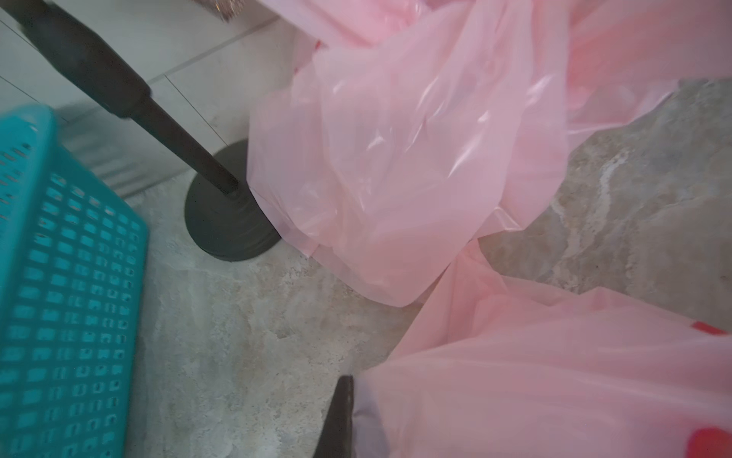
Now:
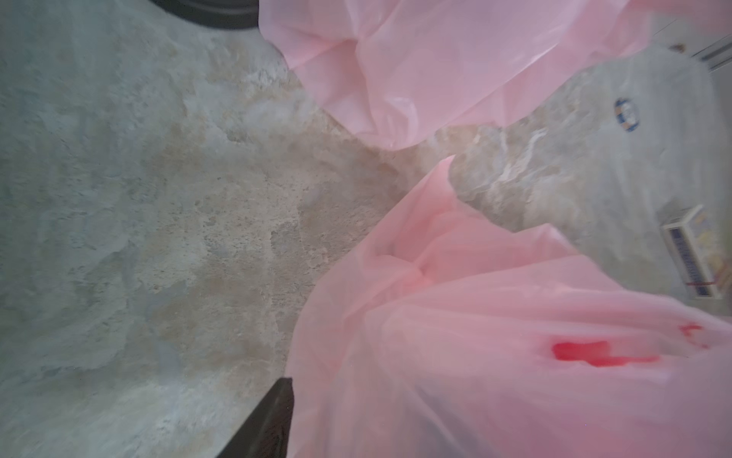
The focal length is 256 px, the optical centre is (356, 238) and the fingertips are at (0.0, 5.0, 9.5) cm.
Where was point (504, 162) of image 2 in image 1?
[566, 230]
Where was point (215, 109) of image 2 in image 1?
[267, 317]
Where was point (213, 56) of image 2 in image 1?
[259, 277]
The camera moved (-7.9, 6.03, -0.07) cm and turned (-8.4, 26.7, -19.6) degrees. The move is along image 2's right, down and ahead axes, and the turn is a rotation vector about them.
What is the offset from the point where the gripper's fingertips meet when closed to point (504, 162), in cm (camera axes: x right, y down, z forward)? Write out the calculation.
Same point in image 1: (566, 230)
Lens distortion: small
Without the rotation = (566, 230) rotated by (8.4, -26.7, 19.6) degrees = (414, 236)
Shift in x = 414 - 504 = -90 px
Pixels from centre = 414 - 356 = 58 px
Depth = (focal length × move right - pixels from centre × move ahead) / shift = (256 × (-7.9) - 58 × (-0.07)) / (-90) = (-2022.4 - (-4.06)) / (-90) = -2018.34 / (-90) = 22.4 cm
Right of the camera ≈ 13.0 cm
Down from the camera ≈ -6.2 cm
From the fingertips = (right, down, depth) - fingertips = (13.0, -6.2, 22.4) - (0.0, 5.0, 9.5) = (13.0, -11.2, 12.9) cm
Would closing now pinch that exact spot? no
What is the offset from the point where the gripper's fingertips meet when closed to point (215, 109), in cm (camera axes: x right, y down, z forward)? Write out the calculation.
Same point in image 1: (267, 317)
Lens distortion: small
Without the rotation = (267, 317) rotated by (8.4, -26.7, 19.6) degrees = (75, 228)
Shift in x = 75 - 215 = -140 px
Pixels from centre = 75 - 356 = -281 px
Depth = (focal length × move right - pixels from centre × move ahead) / shift = (256 × (-7.9) - (-281) × (-0.07)) / (-140) = (-2022.4 - 19.67) / (-140) = -2042.07 / (-140) = 14.6 cm
Right of the camera ≈ -8.0 cm
Down from the camera ≈ -6.9 cm
From the fingertips = (right, down, depth) - fingertips = (-8.0, -6.9, 14.6) - (0.0, 5.0, 9.5) = (-8.0, -11.9, 5.1) cm
Would closing now pinch that exact spot? no
